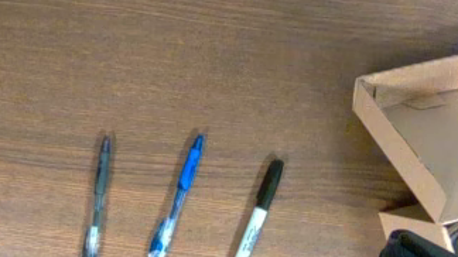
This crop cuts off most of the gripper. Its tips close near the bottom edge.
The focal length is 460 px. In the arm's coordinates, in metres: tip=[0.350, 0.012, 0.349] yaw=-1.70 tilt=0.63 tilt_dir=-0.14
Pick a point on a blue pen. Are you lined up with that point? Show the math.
Blue pen: at (160, 243)
Where the gripper would land if it went straight down: (159, 193)
Gap right in the picture ≈ 0.002 m
Gap up in the picture ≈ -0.047 m
Picture right, in the arm's axes = (cos(yaw), sin(yaw)) = (cos(-1.70), sin(-1.70)) = (-0.129, -0.992)
Picture up, in the arm's axes = (-sin(yaw), cos(yaw)) = (0.992, -0.129)
Move = gap right × picture right + gap up × picture up = 0.002 × (-0.129, -0.992) + (-0.047) × (0.992, -0.129) = (-0.047, 0.004) m
Goal = tip + move = (0.350, 0.012) + (-0.047, 0.004) = (0.303, 0.016) m
Length of the move = √((-0.047)² + 0.004²) = 0.047 m
Lined up (within 0.02 m)? 0.047 ≥ 0.02, so no
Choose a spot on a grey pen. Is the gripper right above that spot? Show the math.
Grey pen: at (92, 239)
Where the gripper would land if it went straight down: (159, 193)
Gap right in the picture ≈ -0.063 m
Gap up in the picture ≈ -0.043 m
Picture right, in the arm's axes = (cos(yaw), sin(yaw)) = (cos(-1.70), sin(-1.70)) = (-0.129, -0.992)
Picture up, in the arm's axes = (-sin(yaw), cos(yaw)) = (0.992, -0.129)
Move = gap right × picture right + gap up × picture up = -0.063 × (-0.129, -0.992) + (-0.043) × (0.992, -0.129) = (-0.035, 0.068) m
Goal = tip + move = (0.350, 0.012) + (-0.035, 0.068) = (0.315, 0.080) m
Length of the move = √((-0.035)² + 0.068²) = 0.076 m
Lined up (within 0.02 m)? 0.076 ≥ 0.02, so no
